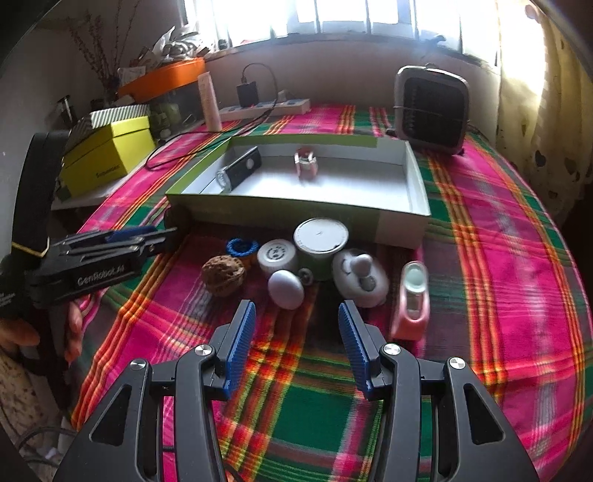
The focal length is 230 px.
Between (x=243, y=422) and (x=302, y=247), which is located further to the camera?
(x=302, y=247)

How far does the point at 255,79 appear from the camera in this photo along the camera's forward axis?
549mm

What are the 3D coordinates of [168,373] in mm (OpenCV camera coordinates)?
(-46, 46, 65)

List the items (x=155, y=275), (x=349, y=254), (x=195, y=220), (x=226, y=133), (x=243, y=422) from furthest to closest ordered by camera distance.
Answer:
(x=226, y=133) → (x=195, y=220) → (x=155, y=275) → (x=349, y=254) → (x=243, y=422)

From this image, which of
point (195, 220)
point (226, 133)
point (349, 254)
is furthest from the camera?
point (226, 133)

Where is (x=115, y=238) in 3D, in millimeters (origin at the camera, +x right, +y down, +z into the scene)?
(-166, -10, 165)

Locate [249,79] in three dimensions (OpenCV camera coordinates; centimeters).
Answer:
(-13.7, -51.7, 55.2)

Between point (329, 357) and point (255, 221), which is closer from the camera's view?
point (329, 357)

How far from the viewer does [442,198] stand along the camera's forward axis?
0.683ft

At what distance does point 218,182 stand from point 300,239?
0.514ft

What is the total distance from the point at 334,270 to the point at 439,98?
0.300m

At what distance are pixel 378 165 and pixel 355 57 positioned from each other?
18.11 inches

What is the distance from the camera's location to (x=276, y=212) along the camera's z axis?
0.180m

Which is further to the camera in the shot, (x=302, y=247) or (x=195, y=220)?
(x=195, y=220)

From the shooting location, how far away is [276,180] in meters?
0.255

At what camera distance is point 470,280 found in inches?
5.49

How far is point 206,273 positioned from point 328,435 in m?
0.125

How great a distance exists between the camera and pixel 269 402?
0.107 m

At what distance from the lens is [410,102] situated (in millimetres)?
250

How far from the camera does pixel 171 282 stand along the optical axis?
173 mm

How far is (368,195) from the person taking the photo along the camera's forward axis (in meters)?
0.218

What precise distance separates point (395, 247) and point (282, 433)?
0.508 ft

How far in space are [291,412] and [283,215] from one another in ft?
0.458
